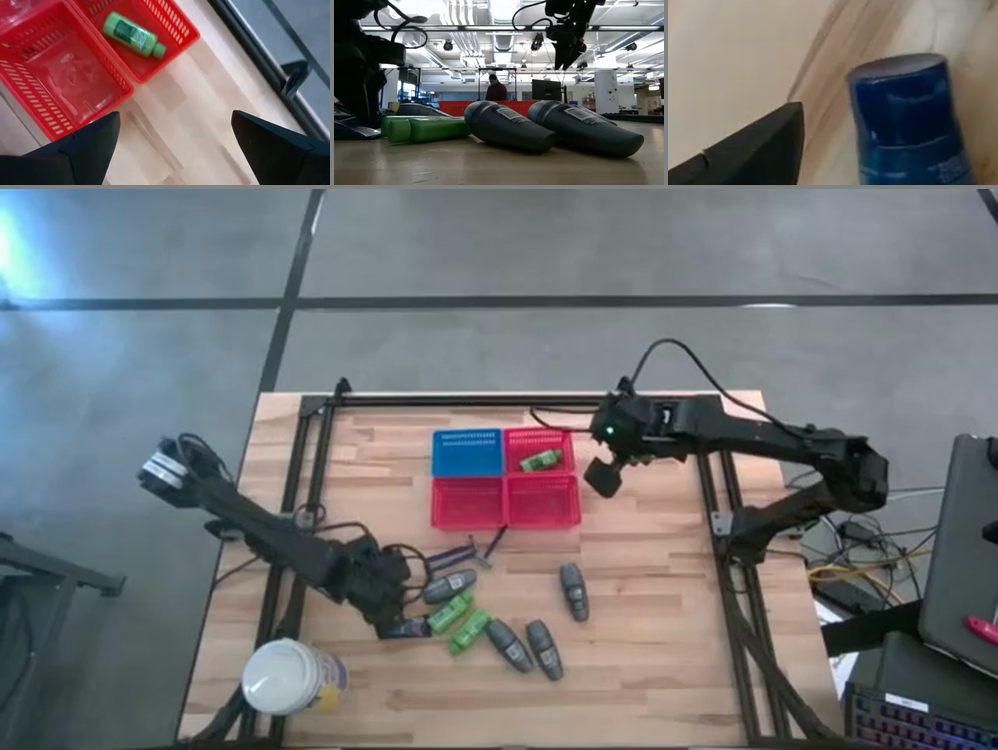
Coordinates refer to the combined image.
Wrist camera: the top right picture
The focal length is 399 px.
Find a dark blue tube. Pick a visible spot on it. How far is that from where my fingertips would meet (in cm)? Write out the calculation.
Where the fingertips would meet: at (915, 121), depth: about 11.0 cm
Dark blue tube: at (915, 164), depth: about 10.4 cm
Ahead = object depth - fingertip depth = 10.4 - 11.0 = -0.6 cm
Right of the fingertips: about -0.1 cm
Down from the fingertips: about 1.1 cm
Straight-line distance = sqrt(ahead^2 + right^2 + down^2) = sqrt((-0.6)^2 + (-0.1)^2 + 1.1^2) = 1.3 cm
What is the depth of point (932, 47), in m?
0.13
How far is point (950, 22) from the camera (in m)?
0.13
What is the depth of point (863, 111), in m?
0.11
